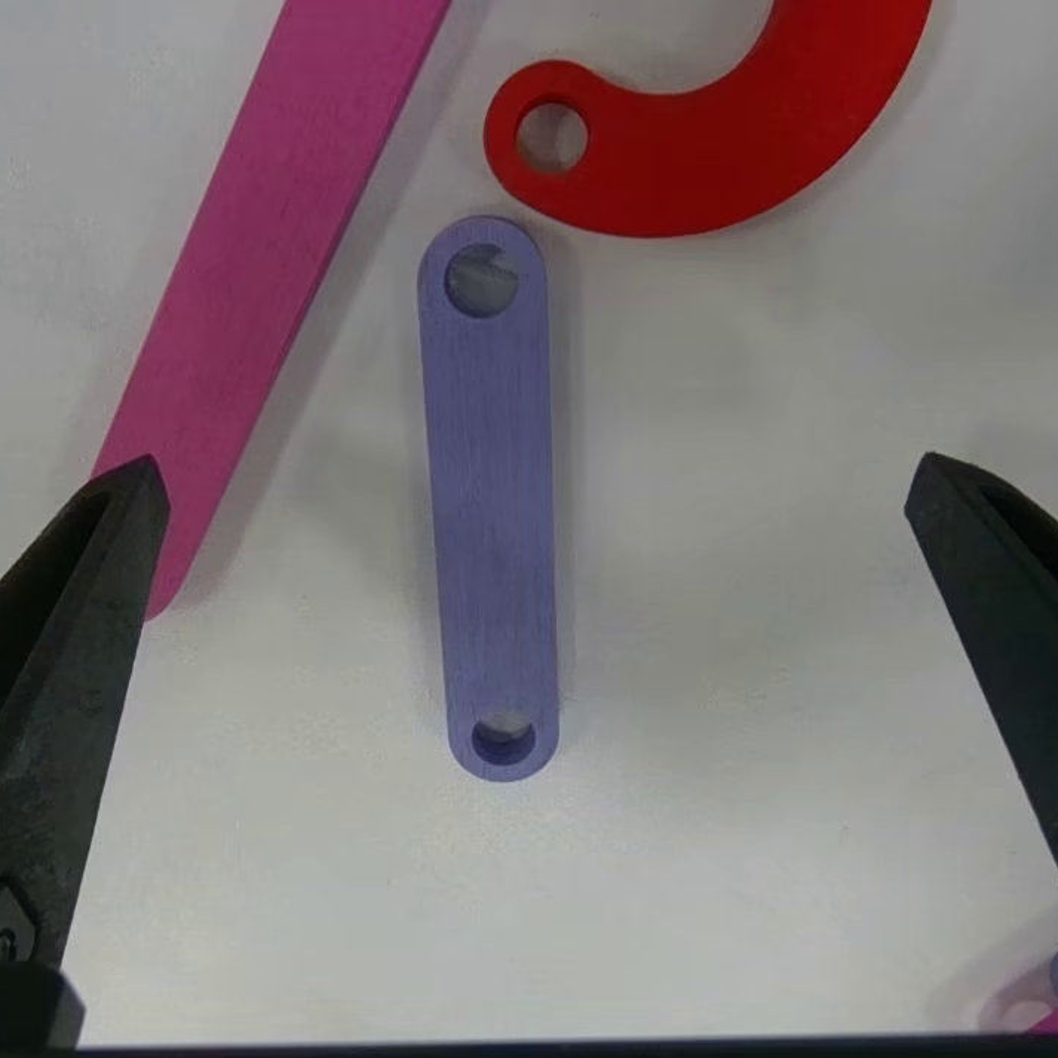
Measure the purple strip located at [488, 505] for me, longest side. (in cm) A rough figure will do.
9 cm
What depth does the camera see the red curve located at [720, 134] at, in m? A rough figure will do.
0.13 m
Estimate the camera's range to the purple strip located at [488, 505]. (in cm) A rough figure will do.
14 cm
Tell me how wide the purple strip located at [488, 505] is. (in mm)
18 mm
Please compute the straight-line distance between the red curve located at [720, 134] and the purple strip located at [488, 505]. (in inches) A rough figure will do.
2 in
